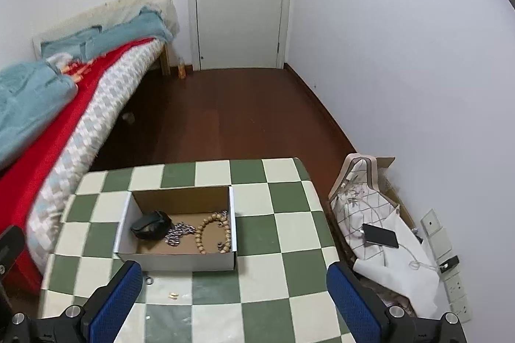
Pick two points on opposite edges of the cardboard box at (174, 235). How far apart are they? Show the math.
Physical size ≈ 13.9 cm
Endpoints: (173, 188), (176, 271)
Size in pixels = √((176 - 173)² + (271 - 188)²) = 83 px
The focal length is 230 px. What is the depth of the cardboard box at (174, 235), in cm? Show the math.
Depth = focal length · physical size / size in pixels = 230 · 13.9 / 83 = 38.5 cm
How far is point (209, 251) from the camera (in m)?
0.380
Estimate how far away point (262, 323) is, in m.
0.304
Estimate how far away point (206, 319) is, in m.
0.307
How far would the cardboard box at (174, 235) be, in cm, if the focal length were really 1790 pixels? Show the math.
Depth = focal length · physical size / size in pixels = 1790 · 13.9 / 83 = 299.8 cm
